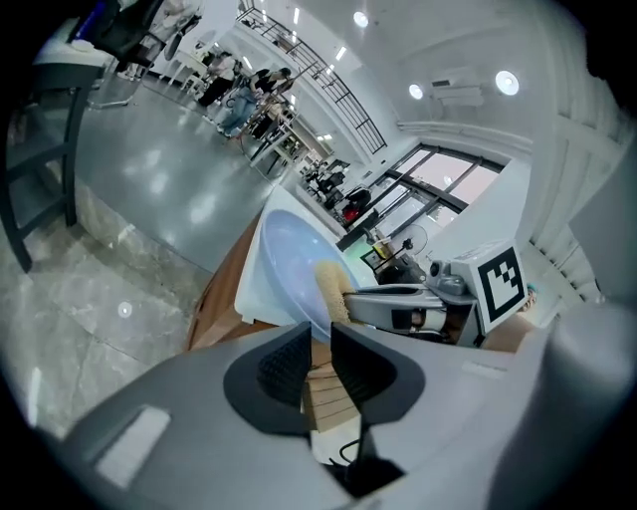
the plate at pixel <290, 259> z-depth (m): 0.25
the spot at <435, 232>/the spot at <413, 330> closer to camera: spot at <413, 330>
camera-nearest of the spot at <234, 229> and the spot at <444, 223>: spot at <234, 229>
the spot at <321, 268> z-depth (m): 0.15
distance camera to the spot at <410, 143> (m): 4.10
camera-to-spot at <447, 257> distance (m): 2.10
